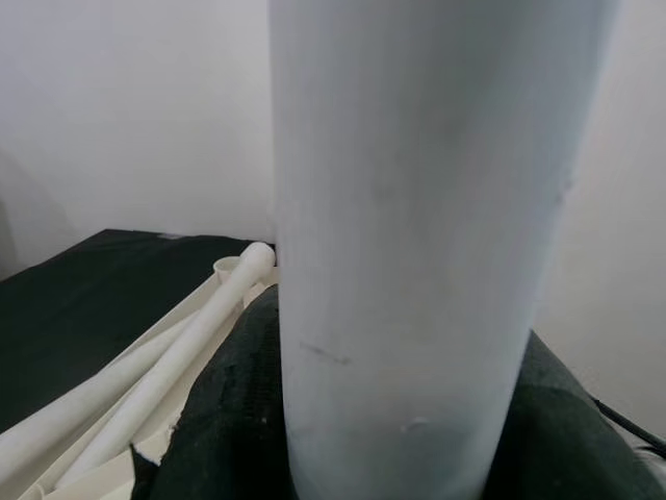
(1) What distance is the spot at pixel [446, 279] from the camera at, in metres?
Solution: About 0.055 metres from the camera.
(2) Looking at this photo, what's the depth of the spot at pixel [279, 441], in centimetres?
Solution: About 5.9 centimetres from the camera.
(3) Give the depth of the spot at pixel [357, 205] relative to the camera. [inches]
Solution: The depth is 2.1 inches.
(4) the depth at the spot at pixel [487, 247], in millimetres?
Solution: I'd estimate 53 millimetres.
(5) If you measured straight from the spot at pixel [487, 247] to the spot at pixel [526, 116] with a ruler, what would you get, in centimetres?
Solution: Just about 1.6 centimetres.
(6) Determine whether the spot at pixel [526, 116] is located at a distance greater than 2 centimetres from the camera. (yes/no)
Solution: Yes
